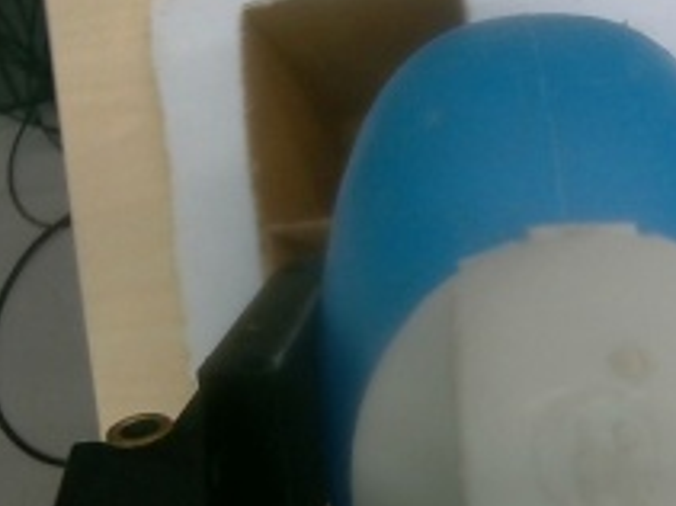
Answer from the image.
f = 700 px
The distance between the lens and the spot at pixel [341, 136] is 438mm.
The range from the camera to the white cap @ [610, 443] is 51mm.
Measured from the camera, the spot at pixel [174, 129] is 502mm away.
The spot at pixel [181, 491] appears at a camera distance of 66mm.
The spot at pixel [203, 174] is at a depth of 492mm.
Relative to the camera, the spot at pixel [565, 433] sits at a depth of 52mm.
